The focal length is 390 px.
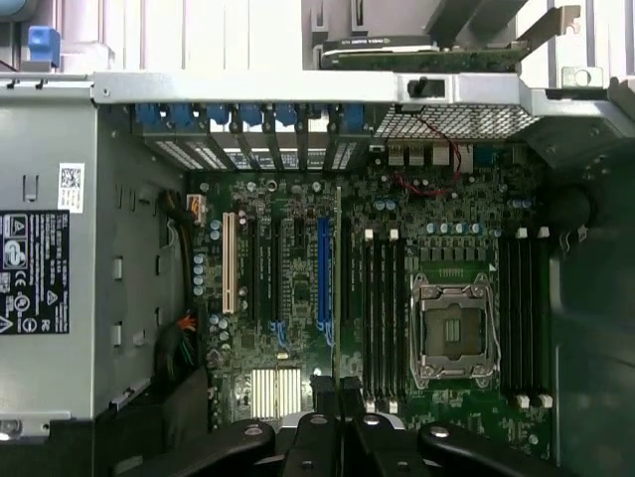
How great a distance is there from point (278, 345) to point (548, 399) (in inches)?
9.40

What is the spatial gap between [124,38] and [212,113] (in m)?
0.22

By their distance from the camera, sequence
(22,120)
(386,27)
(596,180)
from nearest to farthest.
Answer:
(22,120), (596,180), (386,27)

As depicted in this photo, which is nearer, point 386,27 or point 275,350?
point 275,350

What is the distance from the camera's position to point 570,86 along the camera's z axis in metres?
0.23

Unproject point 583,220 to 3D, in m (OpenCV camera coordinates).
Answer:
(0.215, -0.015, 0.313)

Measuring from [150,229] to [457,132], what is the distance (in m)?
0.24

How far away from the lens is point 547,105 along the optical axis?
0.22m

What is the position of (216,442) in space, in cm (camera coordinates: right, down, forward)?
(-2.4, 4.8, 9.1)

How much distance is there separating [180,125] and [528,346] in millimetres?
341

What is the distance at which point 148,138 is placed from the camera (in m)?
0.25

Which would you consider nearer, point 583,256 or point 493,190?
point 583,256

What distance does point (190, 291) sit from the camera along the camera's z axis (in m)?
0.34

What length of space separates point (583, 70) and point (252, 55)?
10.81 inches

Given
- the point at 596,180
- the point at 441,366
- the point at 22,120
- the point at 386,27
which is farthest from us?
the point at 386,27

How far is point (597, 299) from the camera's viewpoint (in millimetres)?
301

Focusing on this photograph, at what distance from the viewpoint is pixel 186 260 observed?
342mm

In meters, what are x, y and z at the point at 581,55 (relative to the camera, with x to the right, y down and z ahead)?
(0.264, -0.184, 0.390)

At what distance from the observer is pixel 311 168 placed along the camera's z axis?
1.139 ft

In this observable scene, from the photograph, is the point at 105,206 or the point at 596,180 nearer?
the point at 105,206

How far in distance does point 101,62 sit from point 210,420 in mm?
291

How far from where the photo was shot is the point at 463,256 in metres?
0.35

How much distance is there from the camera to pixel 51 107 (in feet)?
0.67
